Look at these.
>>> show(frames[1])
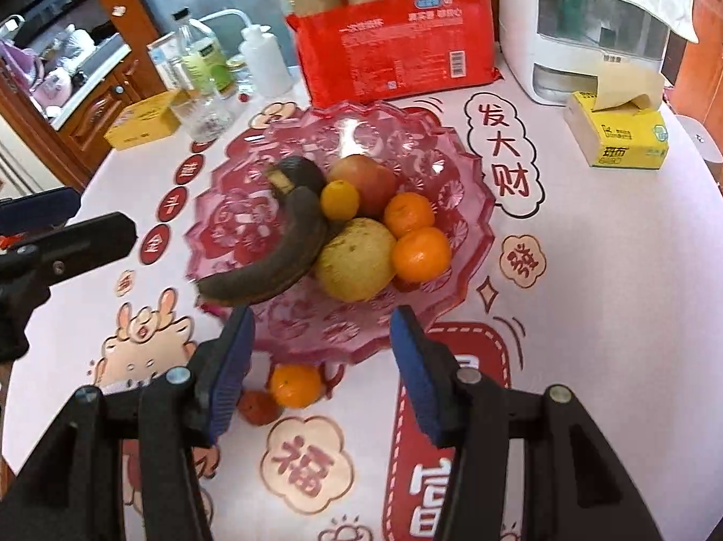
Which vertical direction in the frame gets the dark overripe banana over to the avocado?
Up
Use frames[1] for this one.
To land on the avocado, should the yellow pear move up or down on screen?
Up
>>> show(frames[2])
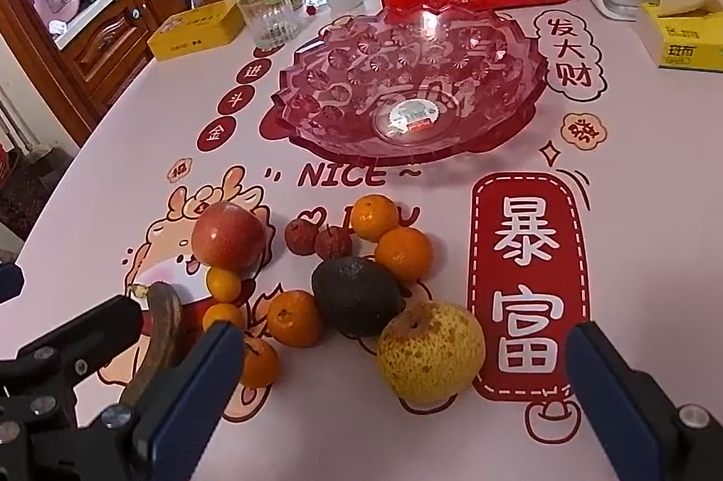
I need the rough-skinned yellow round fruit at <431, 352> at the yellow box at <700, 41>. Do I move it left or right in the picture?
Right
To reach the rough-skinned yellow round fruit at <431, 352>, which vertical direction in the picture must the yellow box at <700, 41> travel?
Down
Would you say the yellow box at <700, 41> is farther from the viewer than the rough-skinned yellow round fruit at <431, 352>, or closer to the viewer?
Farther
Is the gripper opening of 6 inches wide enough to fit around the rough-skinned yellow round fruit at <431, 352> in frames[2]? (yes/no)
Yes
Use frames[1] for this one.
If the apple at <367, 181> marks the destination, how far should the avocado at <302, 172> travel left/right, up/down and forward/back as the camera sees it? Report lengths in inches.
Right: 2.3 inches; down: 0.4 inches; back: 0.6 inches
